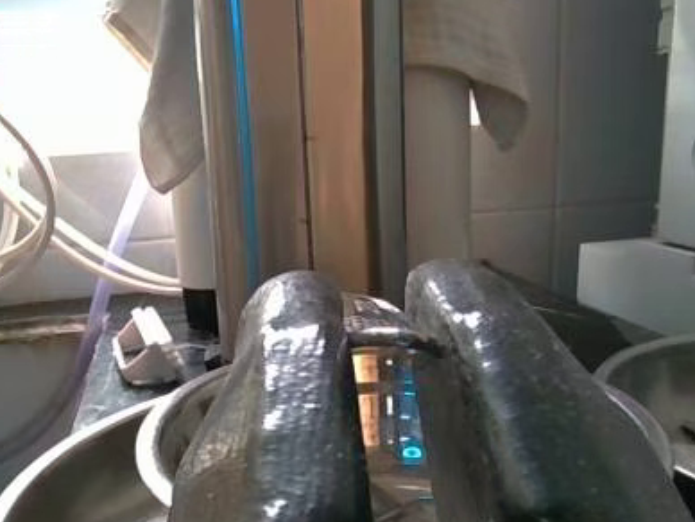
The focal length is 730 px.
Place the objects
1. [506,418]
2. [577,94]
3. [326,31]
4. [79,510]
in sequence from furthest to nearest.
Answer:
1. [577,94]
2. [326,31]
3. [79,510]
4. [506,418]

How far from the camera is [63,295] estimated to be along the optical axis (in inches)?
22.62

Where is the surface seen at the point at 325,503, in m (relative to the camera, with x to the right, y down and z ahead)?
(-0.002, 0.019, 0.055)

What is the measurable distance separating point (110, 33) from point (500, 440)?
1.516 feet

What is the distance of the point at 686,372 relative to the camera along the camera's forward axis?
0.314 meters

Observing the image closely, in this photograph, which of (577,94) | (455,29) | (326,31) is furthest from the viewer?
(577,94)

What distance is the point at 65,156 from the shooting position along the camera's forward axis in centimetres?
56.0

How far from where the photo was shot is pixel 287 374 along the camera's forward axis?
6.7 cm

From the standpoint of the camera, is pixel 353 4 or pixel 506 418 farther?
pixel 353 4

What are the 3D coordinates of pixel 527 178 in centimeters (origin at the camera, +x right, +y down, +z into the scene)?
(15.6, -7.2, 65.2)

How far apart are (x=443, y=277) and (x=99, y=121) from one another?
0.539m

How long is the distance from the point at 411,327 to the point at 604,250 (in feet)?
1.695

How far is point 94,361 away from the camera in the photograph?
1.423 feet

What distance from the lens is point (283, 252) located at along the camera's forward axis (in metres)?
0.373

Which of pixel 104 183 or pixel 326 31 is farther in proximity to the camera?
pixel 104 183

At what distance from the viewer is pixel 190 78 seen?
0.438 meters

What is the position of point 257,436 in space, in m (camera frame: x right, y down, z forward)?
(-0.008, 0.015, 0.060)

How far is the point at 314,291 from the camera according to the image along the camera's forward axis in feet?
0.274

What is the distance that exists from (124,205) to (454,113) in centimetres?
26.3

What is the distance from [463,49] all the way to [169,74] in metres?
0.186

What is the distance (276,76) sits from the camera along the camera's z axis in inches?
14.23

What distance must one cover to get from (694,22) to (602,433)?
19.30 inches

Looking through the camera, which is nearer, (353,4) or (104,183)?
(353,4)
